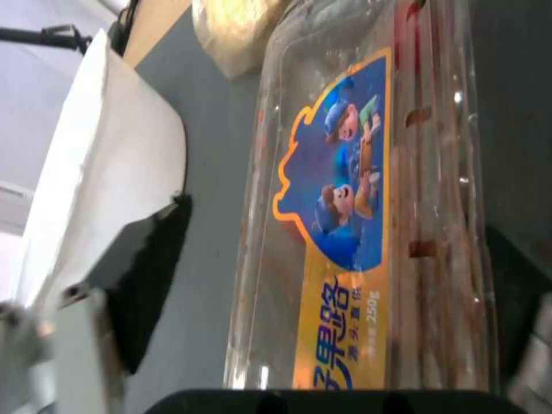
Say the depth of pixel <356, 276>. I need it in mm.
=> 101
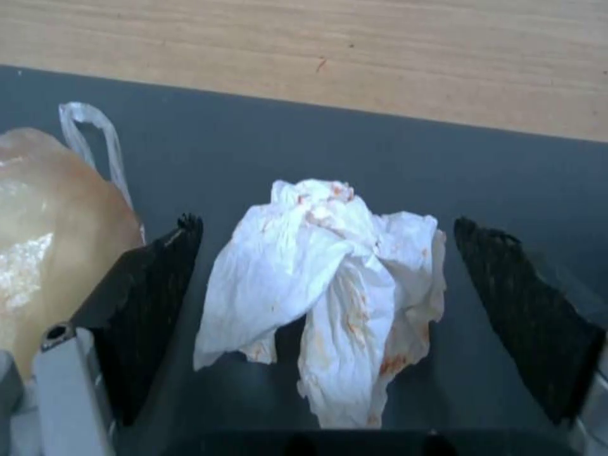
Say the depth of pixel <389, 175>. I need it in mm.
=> 168
